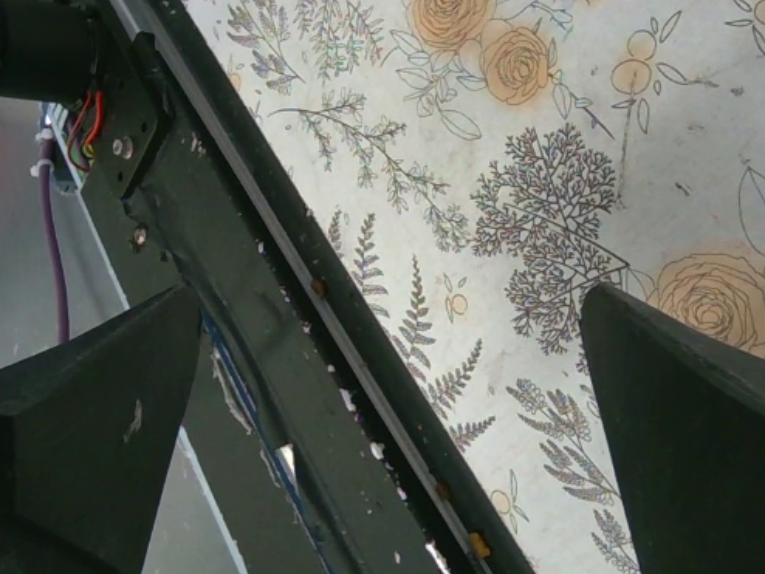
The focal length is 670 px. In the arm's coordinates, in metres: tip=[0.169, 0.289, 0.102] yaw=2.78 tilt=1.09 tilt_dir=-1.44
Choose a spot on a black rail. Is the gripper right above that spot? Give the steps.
Black rail: pixel (242, 256)
Going straight down, the gripper lands at: (586, 276)
Gap right in the picture ~ -0.187 m
Gap up in the picture ~ 0.002 m
Picture right, in the arm's axes = (cos(yaw), sin(yaw)) = (cos(2.78), sin(2.78)) = (-0.935, 0.354)
Picture up, in the arm's axes = (-sin(yaw), cos(yaw)) = (-0.354, -0.935)
Move = gap right * picture right + gap up * picture up = -0.187 * (-0.935, 0.354) + 0.002 * (-0.354, -0.935) = (0.174, -0.068) m
Target = tip + move = (0.169, 0.289) + (0.174, -0.068) = (0.343, 0.221) m
Length of the move = sqrt(0.174**2 + (-0.068)**2) = 0.187 m
Lined up (within 0.02 m)? 0.187 >= 0.02, so no
